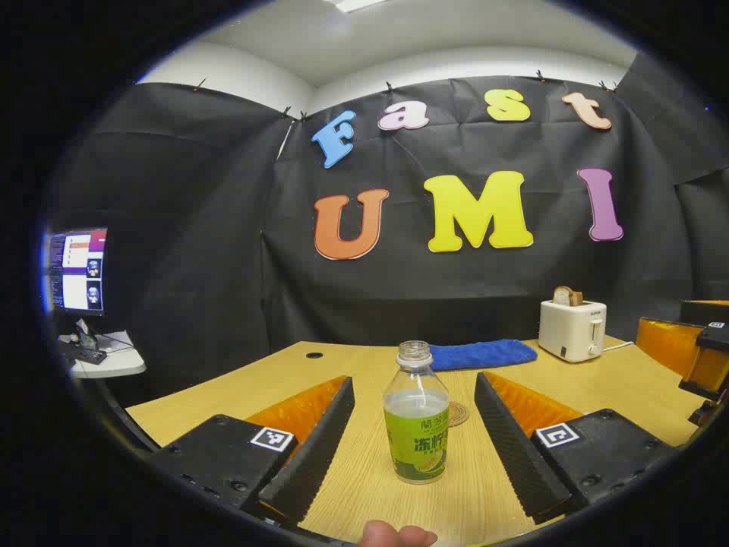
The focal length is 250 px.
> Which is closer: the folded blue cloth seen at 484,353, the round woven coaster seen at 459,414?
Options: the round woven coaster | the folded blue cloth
the round woven coaster
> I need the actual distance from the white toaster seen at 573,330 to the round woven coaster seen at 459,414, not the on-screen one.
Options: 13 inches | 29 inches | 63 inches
13 inches
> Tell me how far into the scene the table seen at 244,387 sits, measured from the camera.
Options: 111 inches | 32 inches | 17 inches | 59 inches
17 inches
